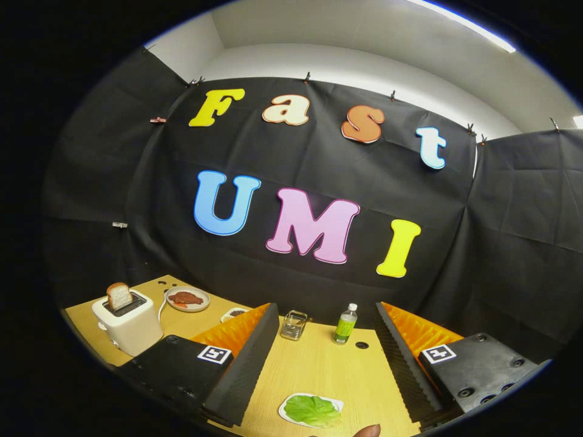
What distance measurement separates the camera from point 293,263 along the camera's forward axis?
2.749 feet

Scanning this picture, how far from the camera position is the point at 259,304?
33.62 inches

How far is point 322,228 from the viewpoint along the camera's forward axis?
0.829 meters

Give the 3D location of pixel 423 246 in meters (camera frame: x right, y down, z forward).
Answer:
(0.619, 0.149, 0.784)

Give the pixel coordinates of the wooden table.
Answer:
[319,370]

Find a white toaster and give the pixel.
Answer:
[128,328]

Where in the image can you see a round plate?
(187, 299)

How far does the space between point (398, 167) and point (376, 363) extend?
37.87 inches

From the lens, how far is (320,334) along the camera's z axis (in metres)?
0.667

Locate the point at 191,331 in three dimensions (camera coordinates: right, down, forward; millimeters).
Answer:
(-378, 433, 524)

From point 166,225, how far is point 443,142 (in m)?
1.575

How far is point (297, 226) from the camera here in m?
0.840

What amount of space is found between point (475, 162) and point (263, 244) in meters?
1.270

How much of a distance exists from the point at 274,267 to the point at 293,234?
0.188 meters

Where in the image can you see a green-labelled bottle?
[345,325]

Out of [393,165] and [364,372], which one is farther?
[393,165]

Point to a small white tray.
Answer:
[289, 405]

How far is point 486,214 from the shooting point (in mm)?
629

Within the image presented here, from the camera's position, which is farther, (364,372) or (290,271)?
(290,271)

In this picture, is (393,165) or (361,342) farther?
(393,165)

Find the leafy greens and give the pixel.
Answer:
[312,409]

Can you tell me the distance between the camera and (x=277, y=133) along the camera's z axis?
2.873ft

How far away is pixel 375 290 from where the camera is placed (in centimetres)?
79.9
